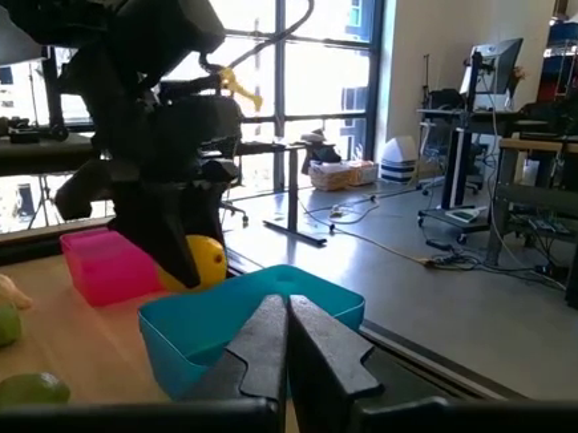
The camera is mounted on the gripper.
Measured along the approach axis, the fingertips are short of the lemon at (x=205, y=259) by 218 mm.
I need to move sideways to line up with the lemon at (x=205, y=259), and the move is 47 mm to the left.
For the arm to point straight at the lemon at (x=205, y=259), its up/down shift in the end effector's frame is 78 mm down.
